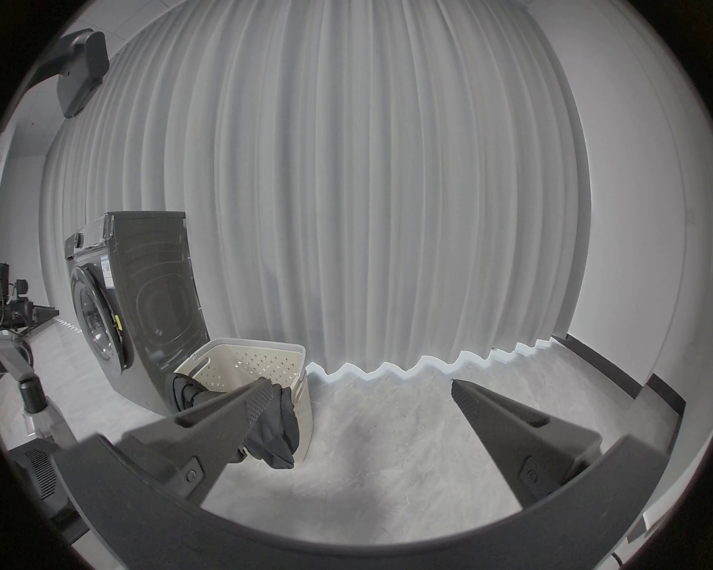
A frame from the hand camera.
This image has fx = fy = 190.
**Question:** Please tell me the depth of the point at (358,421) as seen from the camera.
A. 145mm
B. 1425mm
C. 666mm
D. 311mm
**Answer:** C

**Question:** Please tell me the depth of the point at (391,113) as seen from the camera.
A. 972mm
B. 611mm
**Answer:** B

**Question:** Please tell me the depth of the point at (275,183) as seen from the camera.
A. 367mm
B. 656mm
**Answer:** B

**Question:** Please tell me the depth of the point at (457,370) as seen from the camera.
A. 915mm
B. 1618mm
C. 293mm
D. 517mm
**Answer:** A

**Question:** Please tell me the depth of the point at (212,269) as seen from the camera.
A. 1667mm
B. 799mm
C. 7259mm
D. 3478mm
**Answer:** B

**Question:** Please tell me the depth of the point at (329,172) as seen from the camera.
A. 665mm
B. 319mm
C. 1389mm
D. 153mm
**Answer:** A

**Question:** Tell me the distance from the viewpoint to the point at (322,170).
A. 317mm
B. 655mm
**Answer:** B

